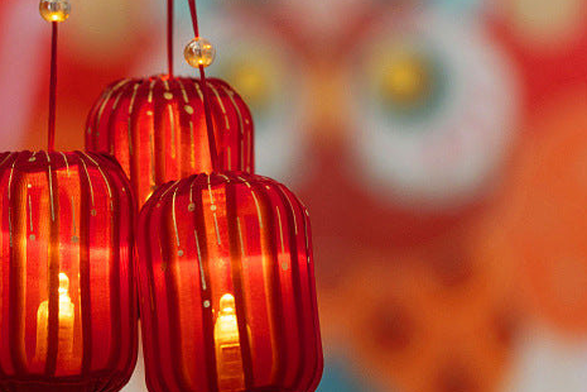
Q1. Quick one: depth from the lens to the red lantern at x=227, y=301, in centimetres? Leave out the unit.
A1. 66.3

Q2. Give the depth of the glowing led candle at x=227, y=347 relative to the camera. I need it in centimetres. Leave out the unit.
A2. 65.7

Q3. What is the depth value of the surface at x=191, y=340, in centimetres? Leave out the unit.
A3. 66.1

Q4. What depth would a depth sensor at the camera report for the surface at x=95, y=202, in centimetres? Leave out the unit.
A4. 67.9

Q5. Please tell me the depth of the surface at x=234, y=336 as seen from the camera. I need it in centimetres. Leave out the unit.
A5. 65.8

